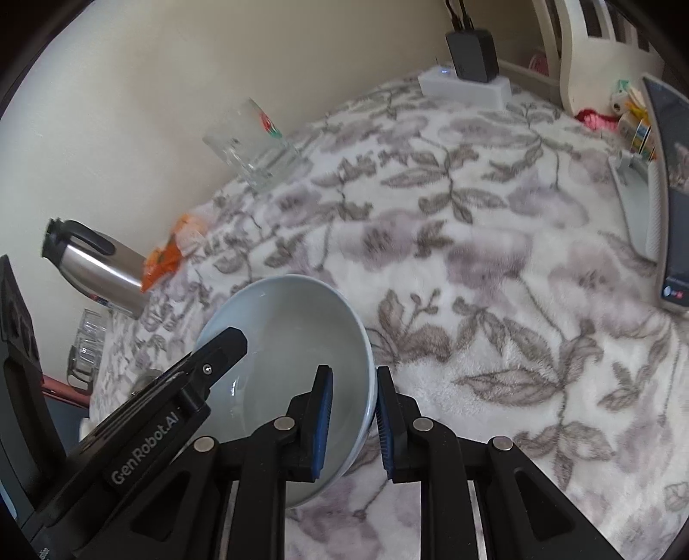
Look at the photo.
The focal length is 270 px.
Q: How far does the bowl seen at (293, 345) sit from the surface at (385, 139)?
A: 0.245m
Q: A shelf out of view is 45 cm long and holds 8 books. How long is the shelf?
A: The shelf is 45 cm long.
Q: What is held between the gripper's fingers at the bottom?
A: It is the edge of a pale bowl.
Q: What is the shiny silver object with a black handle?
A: It is a metal jug or flask.
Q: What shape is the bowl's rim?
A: The bowl's rim is round.
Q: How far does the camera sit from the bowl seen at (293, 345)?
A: 0.145m
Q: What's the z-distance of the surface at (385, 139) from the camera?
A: 0.254m
